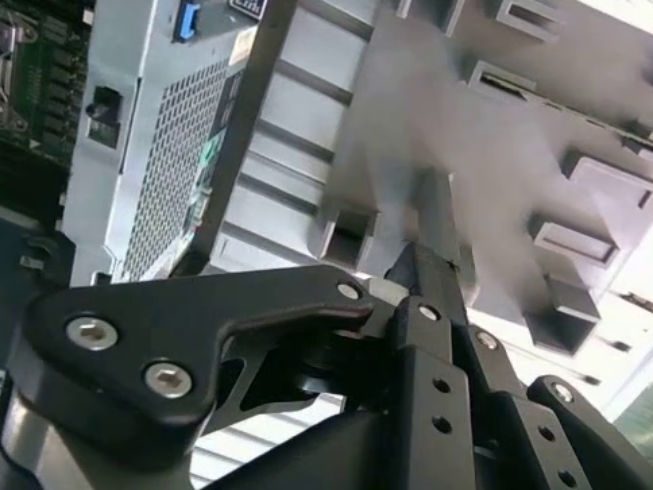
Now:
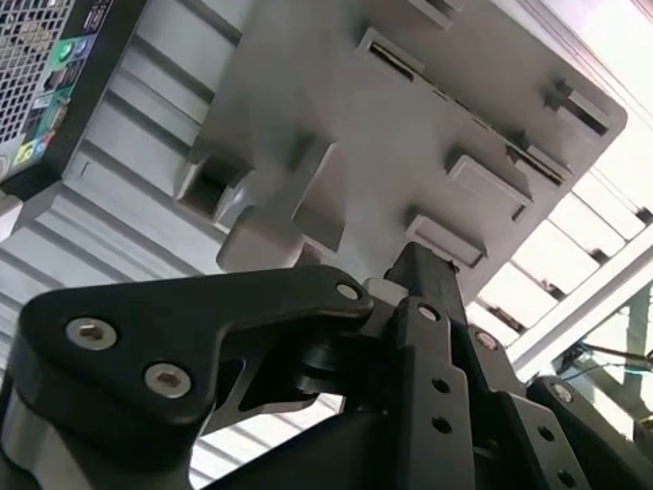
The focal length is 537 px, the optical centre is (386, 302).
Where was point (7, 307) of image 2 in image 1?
hidden
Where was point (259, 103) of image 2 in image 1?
[377, 152]
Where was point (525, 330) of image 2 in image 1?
out of view
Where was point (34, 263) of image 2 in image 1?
hidden
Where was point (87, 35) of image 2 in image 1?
[221, 130]
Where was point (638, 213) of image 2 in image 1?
out of view
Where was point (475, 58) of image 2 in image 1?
[579, 62]
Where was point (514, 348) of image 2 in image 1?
out of view
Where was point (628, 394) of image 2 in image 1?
out of view
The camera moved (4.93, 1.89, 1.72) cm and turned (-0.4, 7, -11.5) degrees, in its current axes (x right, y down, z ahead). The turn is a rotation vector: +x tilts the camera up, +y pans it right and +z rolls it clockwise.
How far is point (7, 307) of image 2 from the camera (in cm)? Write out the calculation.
In image 1: hidden, so can't triangulate
Depth ≈ 41.9 cm
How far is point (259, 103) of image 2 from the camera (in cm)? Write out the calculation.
In image 1: (377, 152)
Lens distortion: small
Corrected for the turn = (377, 152) rotated by (0.4, -7, 11.5) degrees = (342, 142)
Shift in x = 342 − 259 = 83 px
Pixels from centre = 342 − 386 = -44 px
Depth = (focal length × move right − pixels from centre × move ahead) ÷ shift = (537 × 4.93 − (-44) × 1.72) ÷ 83 = (2647.41 − (-75.68)) ÷ 83 = 2723.09 ÷ 83 = 32.8 cm
